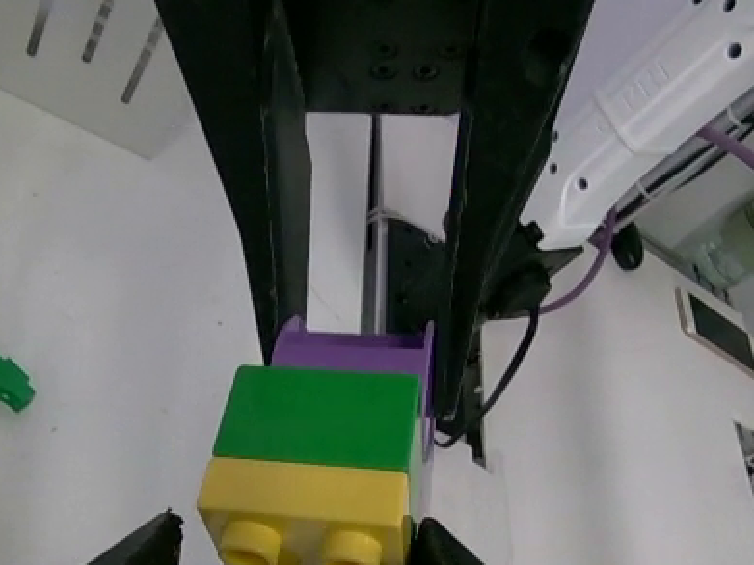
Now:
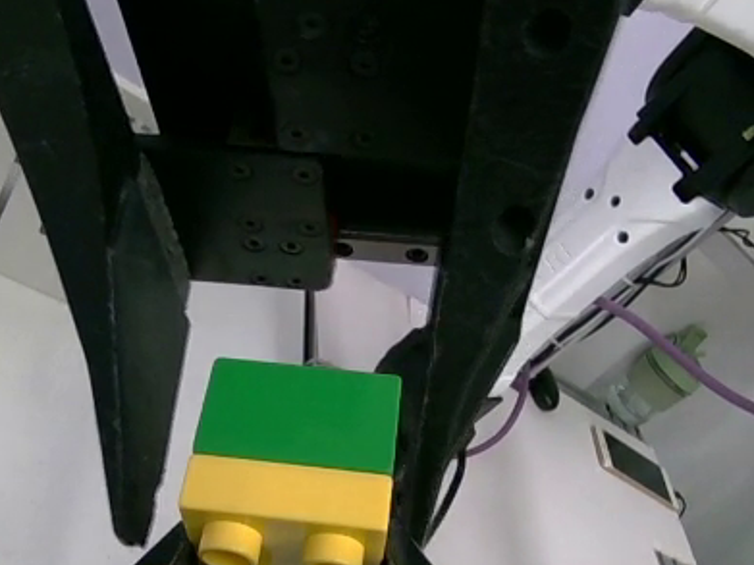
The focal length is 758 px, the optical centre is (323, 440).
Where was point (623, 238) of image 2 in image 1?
[735, 51]
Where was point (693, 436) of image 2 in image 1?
out of view
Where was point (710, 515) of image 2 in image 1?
out of view
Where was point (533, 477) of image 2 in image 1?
[609, 340]
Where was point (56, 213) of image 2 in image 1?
moved
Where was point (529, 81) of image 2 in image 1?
moved
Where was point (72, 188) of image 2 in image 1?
moved
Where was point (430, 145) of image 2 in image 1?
out of view
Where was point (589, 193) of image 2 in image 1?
out of view
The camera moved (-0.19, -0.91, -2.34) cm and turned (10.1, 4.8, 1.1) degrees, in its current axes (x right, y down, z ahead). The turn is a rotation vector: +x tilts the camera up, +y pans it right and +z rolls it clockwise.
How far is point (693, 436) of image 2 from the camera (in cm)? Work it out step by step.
Match in image 1: out of view, so can't triangulate
Estimated depth ~ 115.1 cm
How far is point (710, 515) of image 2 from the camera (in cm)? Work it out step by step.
Match in image 1: out of view, so can't triangulate
Estimated depth ~ 124.5 cm
